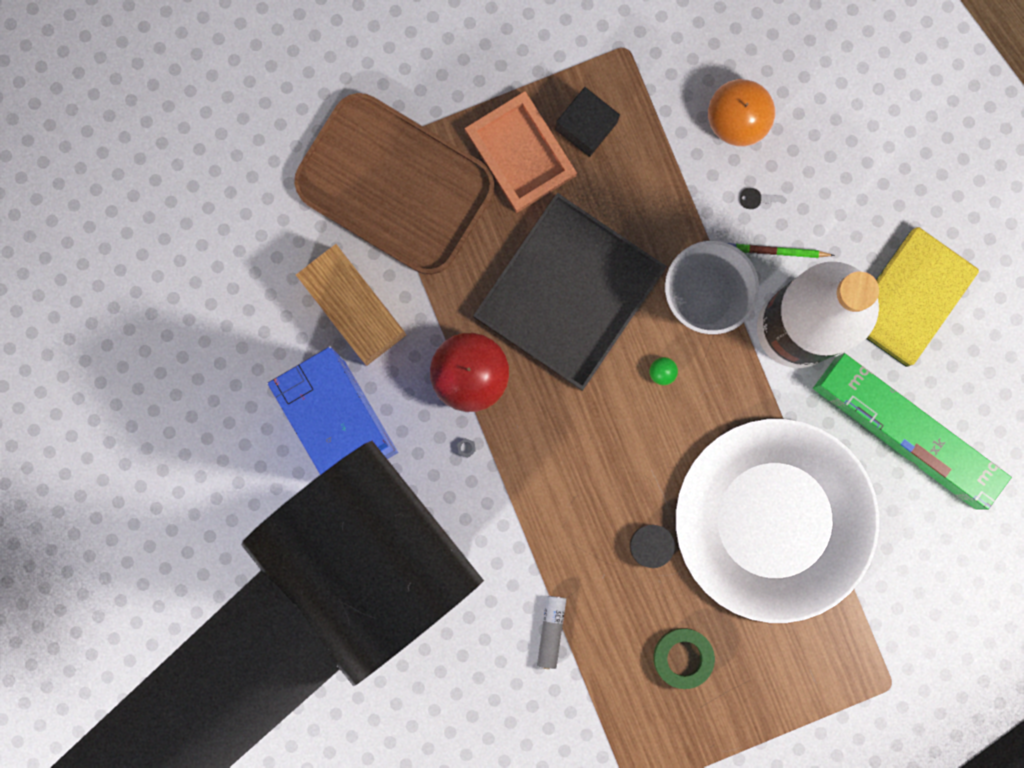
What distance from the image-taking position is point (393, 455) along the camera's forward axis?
5.745 feet

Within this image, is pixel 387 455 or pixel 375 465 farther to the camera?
pixel 387 455

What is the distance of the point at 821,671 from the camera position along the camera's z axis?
174.7 cm

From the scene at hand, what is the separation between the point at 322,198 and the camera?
1.768 m

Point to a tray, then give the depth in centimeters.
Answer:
(394, 183), 177.0 centimeters

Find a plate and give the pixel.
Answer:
(777, 520)

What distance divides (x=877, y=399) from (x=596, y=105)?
371mm

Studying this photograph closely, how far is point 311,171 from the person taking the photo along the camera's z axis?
5.805ft

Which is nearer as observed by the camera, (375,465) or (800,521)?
(375,465)

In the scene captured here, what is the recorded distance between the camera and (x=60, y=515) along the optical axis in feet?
5.742

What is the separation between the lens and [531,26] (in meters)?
1.785

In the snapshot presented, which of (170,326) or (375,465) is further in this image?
(170,326)

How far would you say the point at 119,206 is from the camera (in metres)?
1.770

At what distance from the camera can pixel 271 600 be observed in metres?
0.958

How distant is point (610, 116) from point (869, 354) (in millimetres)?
328

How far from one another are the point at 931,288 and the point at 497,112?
0.433m

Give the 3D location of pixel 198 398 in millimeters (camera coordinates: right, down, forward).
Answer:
(-291, 13, 1759)

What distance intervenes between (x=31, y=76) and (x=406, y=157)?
14.18 inches

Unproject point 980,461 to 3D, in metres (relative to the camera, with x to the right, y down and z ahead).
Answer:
(0.424, 0.070, 1.716)
